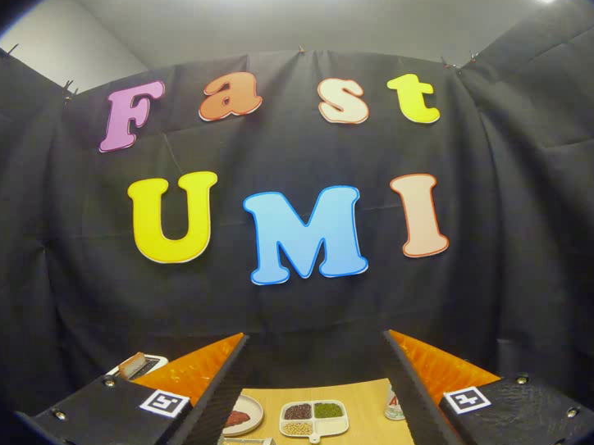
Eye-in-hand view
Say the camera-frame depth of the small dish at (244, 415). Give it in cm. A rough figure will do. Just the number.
45
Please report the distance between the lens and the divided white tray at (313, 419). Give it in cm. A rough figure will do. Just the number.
43
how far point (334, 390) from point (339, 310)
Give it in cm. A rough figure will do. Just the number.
26
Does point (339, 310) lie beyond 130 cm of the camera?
No
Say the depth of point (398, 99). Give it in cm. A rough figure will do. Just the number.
75
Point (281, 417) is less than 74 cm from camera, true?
Yes
